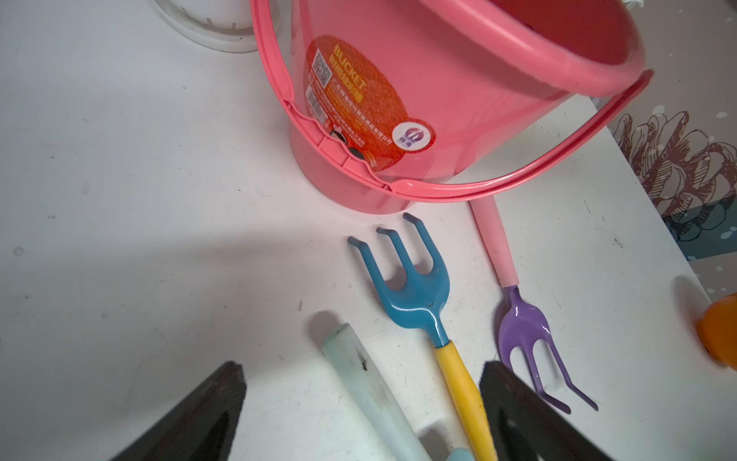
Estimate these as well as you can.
What would it take, sideways and vertically, for the arm to point at the bucket @ [415, 82], in centimeters?
Answer: Shift 2.3 cm right and 8.9 cm up.
Does reaching the blue fork @ [413, 306] mean moving the hand left or right?
Answer: Should be right.
